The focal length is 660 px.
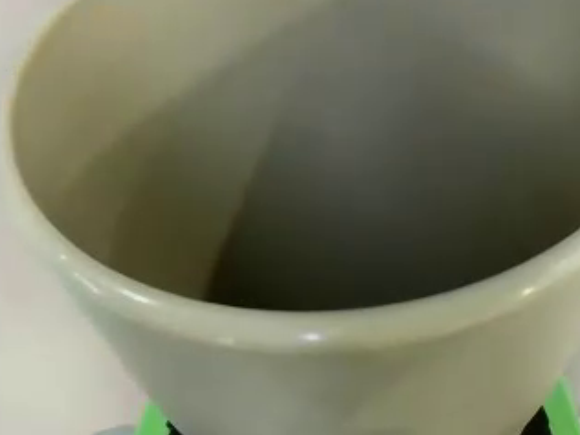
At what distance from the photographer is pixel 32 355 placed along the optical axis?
0.358 metres

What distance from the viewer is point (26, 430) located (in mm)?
360

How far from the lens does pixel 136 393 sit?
0.347 meters

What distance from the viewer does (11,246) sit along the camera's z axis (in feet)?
1.179
